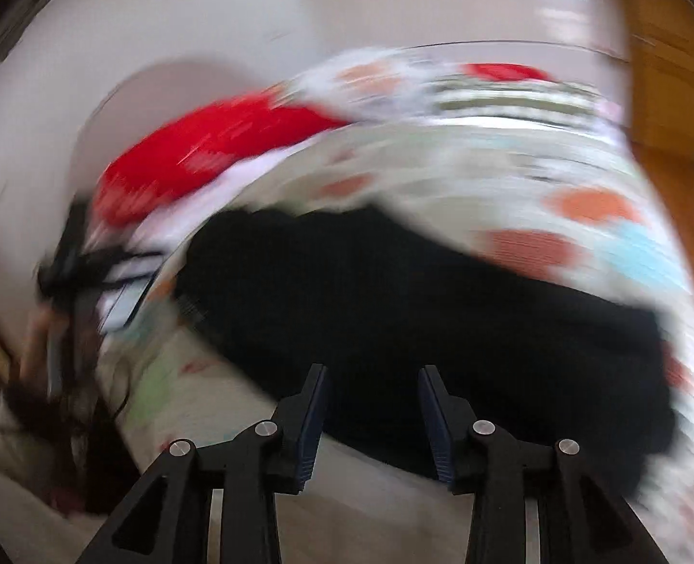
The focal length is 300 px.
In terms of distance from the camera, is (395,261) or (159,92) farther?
(159,92)

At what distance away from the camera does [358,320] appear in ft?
0.727

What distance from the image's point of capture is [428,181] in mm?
380

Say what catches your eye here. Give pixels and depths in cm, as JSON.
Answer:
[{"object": "black folded pants", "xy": [410, 311], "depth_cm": 21.4}]

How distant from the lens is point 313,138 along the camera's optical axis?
2.564ft

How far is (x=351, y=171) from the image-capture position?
1.586ft

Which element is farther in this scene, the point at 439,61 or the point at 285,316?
the point at 439,61

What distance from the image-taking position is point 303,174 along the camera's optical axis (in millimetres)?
548

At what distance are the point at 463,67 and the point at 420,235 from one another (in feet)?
2.799

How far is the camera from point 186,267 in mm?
366

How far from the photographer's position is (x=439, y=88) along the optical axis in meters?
0.554

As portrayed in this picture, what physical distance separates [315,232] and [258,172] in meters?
0.456

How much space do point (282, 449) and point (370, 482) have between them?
9.9cm

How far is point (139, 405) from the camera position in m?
0.234

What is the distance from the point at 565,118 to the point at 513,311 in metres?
0.524

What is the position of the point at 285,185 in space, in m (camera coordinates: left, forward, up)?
(0.120, 0.540, 0.185)

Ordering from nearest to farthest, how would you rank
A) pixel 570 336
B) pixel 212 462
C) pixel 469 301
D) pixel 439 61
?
pixel 212 462, pixel 570 336, pixel 469 301, pixel 439 61

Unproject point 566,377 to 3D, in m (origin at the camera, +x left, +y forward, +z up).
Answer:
(-0.136, 0.141, -0.059)
